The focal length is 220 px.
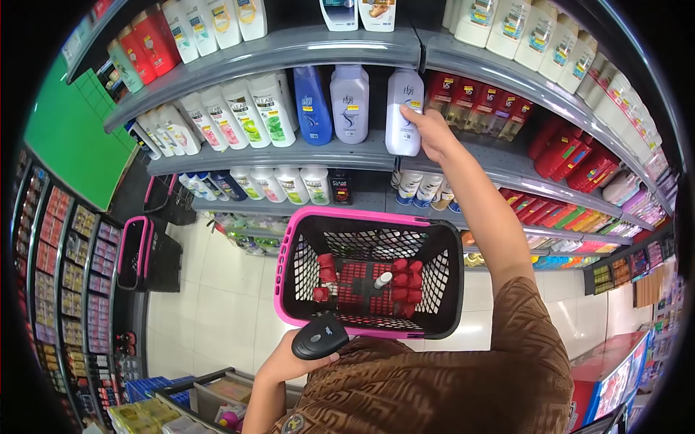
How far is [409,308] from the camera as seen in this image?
2.605ft

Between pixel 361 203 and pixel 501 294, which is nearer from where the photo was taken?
pixel 501 294

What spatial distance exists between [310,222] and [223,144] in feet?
1.28

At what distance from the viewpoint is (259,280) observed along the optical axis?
1526mm

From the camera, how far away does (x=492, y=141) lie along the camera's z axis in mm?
548

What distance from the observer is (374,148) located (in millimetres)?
508

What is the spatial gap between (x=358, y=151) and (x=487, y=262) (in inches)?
14.79

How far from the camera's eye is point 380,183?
84.2 cm

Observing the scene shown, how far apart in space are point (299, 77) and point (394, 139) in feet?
0.75

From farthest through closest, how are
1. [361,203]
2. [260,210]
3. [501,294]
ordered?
[260,210], [361,203], [501,294]

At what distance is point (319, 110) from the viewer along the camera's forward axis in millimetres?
416

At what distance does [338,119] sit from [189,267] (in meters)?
1.85

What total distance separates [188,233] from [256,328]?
1067mm

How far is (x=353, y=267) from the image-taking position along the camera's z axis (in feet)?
3.58

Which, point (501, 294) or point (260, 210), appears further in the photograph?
point (260, 210)

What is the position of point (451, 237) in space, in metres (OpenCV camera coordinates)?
(0.333, 0.026, 0.691)

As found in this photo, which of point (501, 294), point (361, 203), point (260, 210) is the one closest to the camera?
point (501, 294)

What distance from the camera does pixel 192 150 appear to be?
1.710 feet

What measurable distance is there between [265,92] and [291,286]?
22.79 inches

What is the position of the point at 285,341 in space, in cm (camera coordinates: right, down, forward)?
(-11.1, 18.9, 32.8)

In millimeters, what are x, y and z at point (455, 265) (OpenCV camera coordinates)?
(334, 116, 658)

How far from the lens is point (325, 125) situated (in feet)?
1.52
